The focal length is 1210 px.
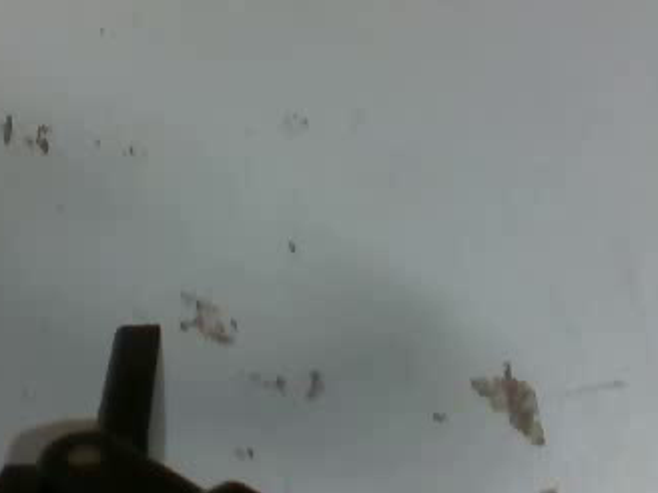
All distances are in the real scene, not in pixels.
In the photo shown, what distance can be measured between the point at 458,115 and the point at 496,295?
44 mm

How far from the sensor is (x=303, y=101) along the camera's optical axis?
291mm

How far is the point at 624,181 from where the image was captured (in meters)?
0.291

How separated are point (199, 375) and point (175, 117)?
0.062m

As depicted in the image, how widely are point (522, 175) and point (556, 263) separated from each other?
0.073 feet

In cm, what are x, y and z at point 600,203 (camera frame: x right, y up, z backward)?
(6.3, 1.0, -29.0)

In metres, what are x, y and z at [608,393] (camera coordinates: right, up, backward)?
(0.063, -0.034, -0.285)

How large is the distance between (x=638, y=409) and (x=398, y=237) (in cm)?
6.6

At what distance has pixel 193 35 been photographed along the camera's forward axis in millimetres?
292

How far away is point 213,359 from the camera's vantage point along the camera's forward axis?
28.2 centimetres

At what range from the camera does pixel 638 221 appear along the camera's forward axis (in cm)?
29.0

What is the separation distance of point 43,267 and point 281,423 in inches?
2.65

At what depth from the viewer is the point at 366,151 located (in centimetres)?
29.0

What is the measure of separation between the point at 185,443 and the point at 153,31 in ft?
0.327

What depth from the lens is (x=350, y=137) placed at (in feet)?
0.952

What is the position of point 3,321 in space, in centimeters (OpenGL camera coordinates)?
(-7.7, -1.8, -28.2)

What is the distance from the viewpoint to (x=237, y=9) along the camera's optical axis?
0.293 meters

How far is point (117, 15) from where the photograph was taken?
0.292 meters
